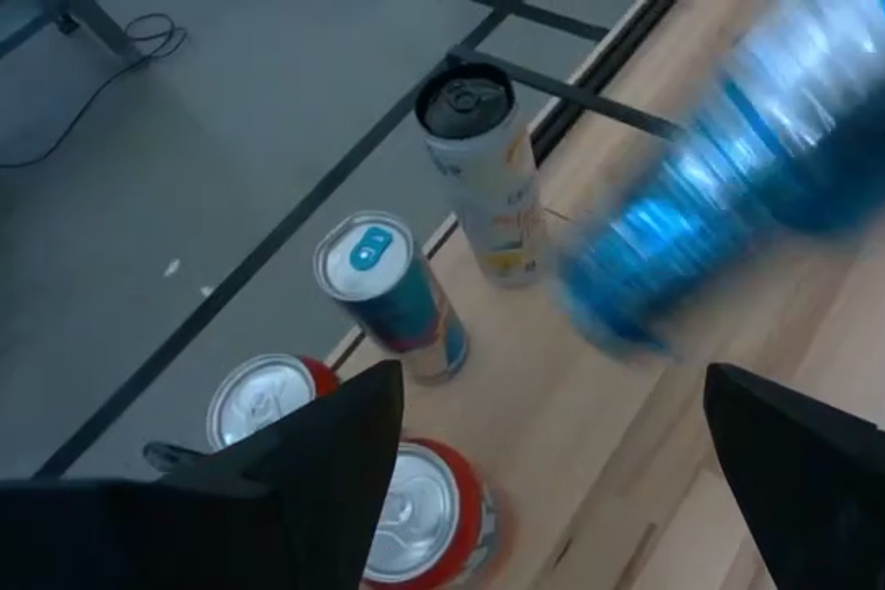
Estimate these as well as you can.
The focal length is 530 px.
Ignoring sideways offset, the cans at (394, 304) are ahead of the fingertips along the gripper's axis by 6in.
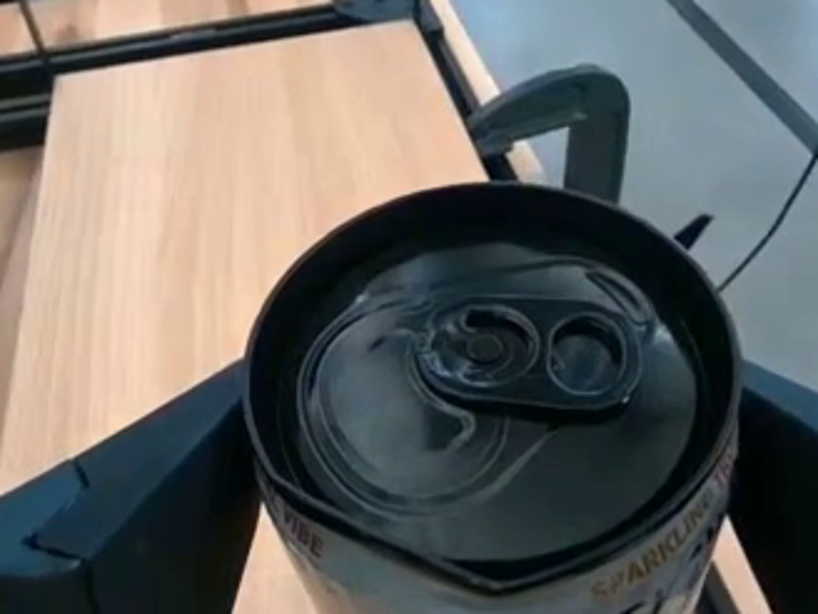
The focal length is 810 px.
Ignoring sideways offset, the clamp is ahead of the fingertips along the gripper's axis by 12in.
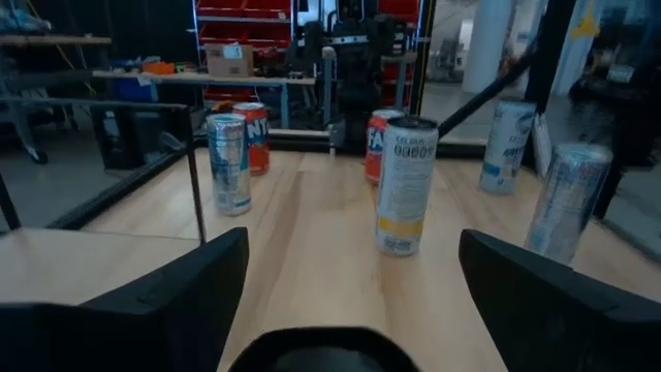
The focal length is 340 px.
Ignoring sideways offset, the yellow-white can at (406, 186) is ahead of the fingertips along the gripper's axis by 10in.
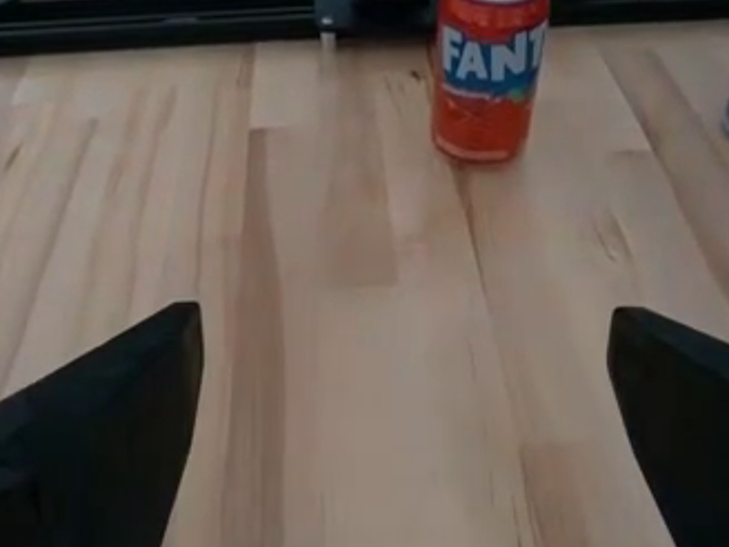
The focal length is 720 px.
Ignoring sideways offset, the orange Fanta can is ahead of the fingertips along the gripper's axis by 13in.
